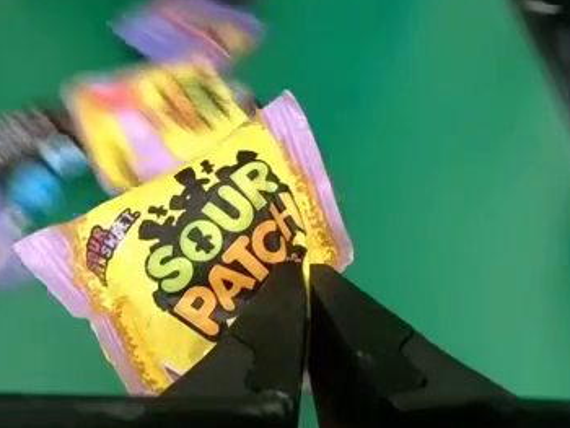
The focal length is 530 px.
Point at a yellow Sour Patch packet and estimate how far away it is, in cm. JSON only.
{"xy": [152, 266], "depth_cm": 10.7}
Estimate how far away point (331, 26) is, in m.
0.381
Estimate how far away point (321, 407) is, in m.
0.087
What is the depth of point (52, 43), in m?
0.323
